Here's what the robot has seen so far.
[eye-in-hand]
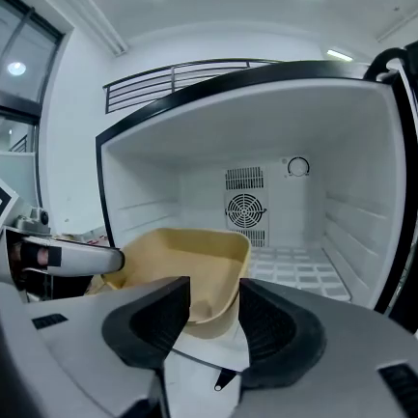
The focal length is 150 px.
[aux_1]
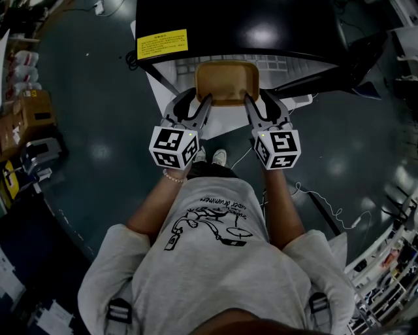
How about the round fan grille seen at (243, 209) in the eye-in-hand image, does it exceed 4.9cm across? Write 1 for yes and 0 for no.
1
